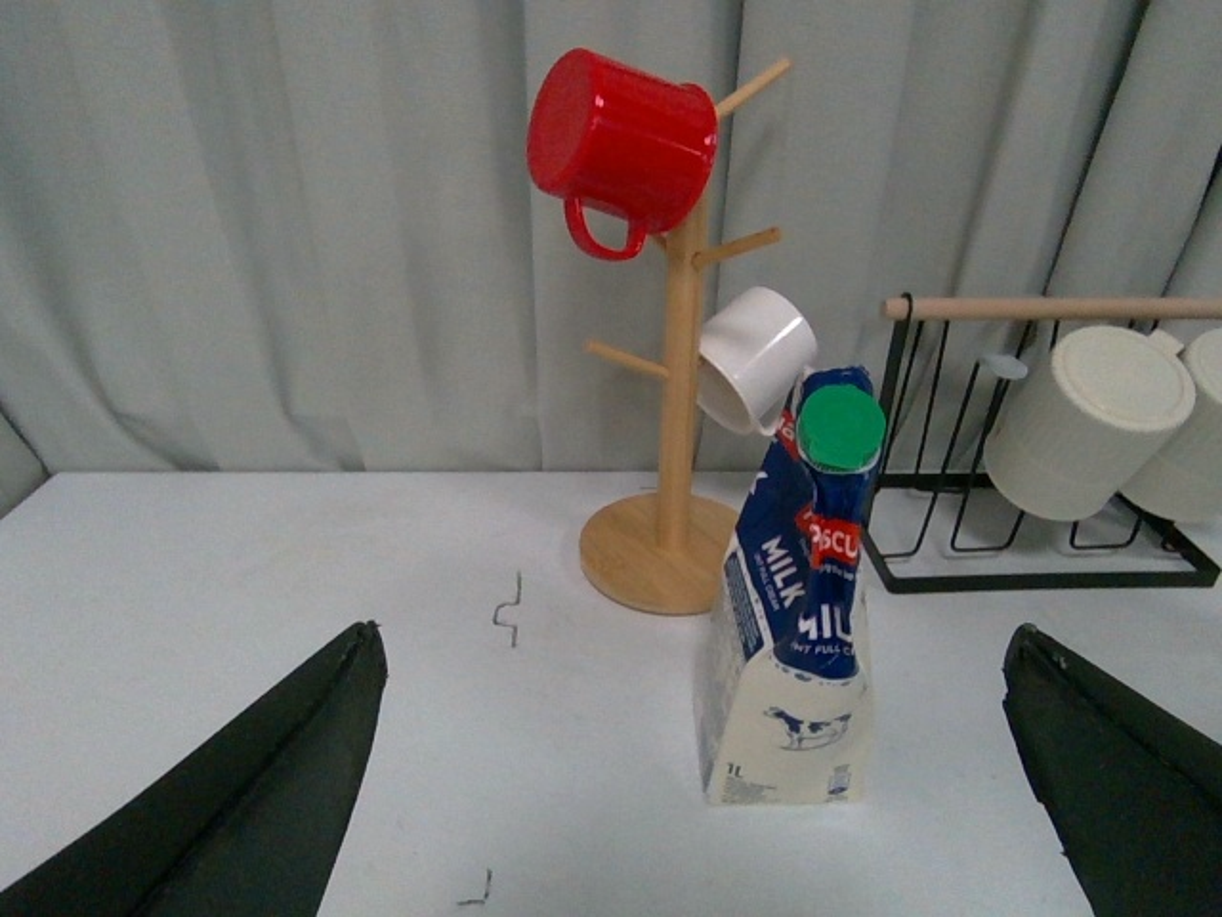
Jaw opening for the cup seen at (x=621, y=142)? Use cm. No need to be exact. 9
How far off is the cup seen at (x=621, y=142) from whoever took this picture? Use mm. 341
